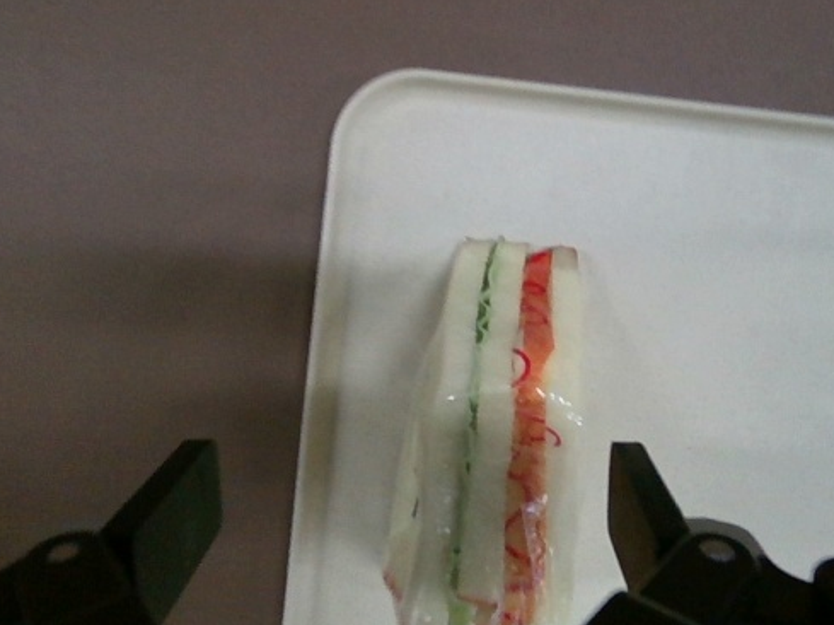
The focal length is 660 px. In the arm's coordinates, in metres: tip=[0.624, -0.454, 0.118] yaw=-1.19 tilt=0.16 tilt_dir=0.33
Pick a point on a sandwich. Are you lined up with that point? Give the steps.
Sandwich: at (498, 436)
Spot straight below the gripper: (426, 411)
Error right in the picture ≈ 0.021 m
Error up in the picture ≈ -0.006 m
Picture right, in the arm's axes = (cos(yaw), sin(yaw)) = (cos(-1.19), sin(-1.19)) = (0.372, -0.928)
Picture up, in the arm's axes = (-sin(yaw), cos(yaw)) = (0.928, 0.372)
Move = error right * picture right + error up * picture up = 0.021 * (0.372, -0.928) + (-0.006) * (0.928, 0.372) = (0.002, -0.022) m
New position = tip + move = (0.624, -0.454) + (0.002, -0.022) = (0.626, -0.476) m
Length of the move = sqrt(0.002^2 + (-0.022)^2) = 0.022 m
Lined up (within 0.02 m)? 0.022 >= 0.02, so no
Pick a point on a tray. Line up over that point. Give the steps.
Tray: at (807, 280)
Spot straight below the gripper: (426, 411)
Error right in the picture ≈ 0.157 m
Error up in the picture ≈ 0.033 m
Picture right, in the arm's axes = (cos(yaw), sin(yaw)) = (cos(-1.19), sin(-1.19)) = (0.372, -0.928)
Picture up, in the arm's axes = (-sin(yaw), cos(yaw)) = (0.928, 0.372)
Move = error right * picture right + error up * picture up = 0.157 * (0.372, -0.928) + 0.033 * (0.928, 0.372) = (0.089, -0.133) m
New position = tip + move = (0.624, -0.454) + (0.089, -0.133) = (0.713, -0.587) m
Length of the move = sqrt(0.089^2 + (-0.133)^2) = 0.160 m
Lined up before the move (within 0.02 m)? 0.160 >= 0.02, so no
